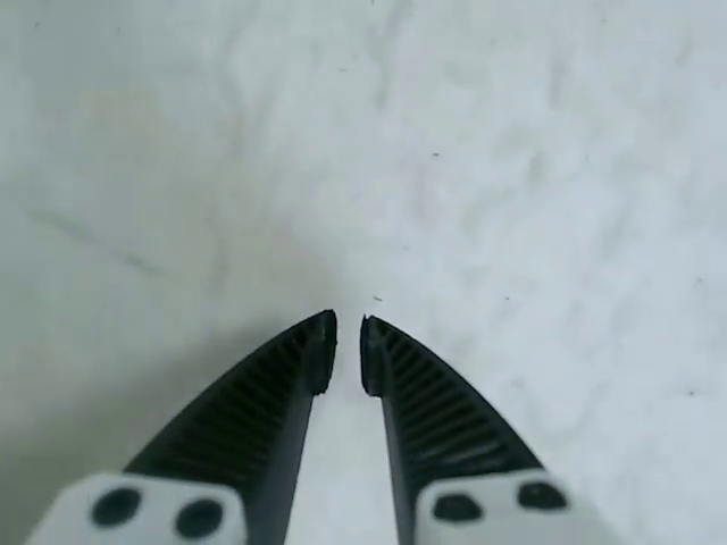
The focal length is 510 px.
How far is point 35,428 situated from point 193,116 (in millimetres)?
88

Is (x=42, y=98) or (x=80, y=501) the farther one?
(x=42, y=98)

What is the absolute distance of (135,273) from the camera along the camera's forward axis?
0.133 m

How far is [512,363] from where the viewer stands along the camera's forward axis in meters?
0.150

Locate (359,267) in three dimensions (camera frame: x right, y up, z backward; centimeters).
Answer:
(-0.4, 0.2, -14.3)

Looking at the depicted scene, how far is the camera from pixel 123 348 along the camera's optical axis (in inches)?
5.21

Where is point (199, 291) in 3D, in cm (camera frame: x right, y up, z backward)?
(-4.6, -0.5, -13.6)

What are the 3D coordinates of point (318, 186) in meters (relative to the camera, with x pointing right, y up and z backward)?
(-0.015, 0.024, -0.142)

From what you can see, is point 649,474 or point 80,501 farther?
point 649,474

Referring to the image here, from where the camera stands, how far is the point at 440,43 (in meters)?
0.147

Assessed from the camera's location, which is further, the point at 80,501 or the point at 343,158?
the point at 343,158

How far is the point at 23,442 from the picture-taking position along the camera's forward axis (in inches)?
5.01

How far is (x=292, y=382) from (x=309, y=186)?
5.5cm

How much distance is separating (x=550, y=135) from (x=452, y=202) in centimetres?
3.6

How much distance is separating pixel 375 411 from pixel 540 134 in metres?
0.094

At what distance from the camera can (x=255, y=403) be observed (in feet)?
0.337

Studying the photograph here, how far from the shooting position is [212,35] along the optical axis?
0.435ft

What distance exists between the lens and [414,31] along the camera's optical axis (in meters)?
0.146

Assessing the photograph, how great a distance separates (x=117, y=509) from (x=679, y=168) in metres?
0.173

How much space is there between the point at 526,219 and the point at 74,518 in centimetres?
12.9

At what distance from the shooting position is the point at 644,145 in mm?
161
